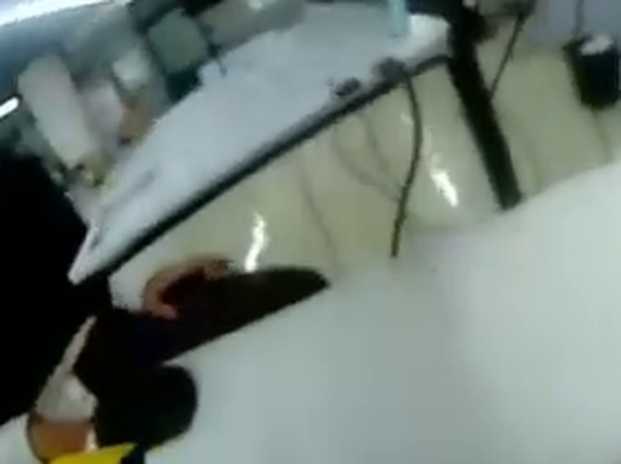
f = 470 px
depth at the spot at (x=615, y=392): 15.9 centimeters
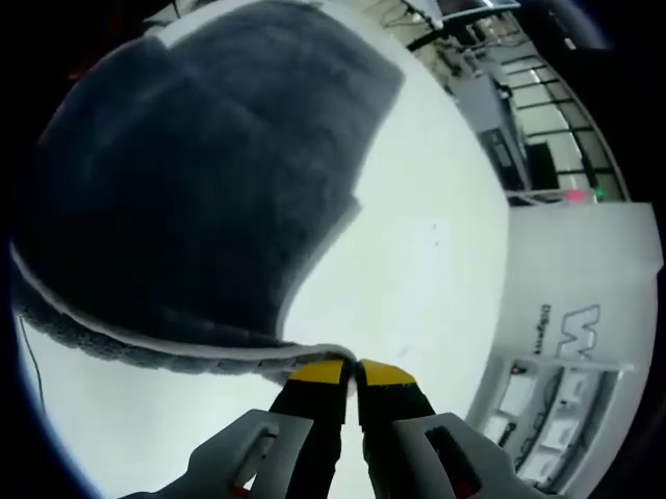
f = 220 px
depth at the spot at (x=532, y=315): 165.1 centimeters
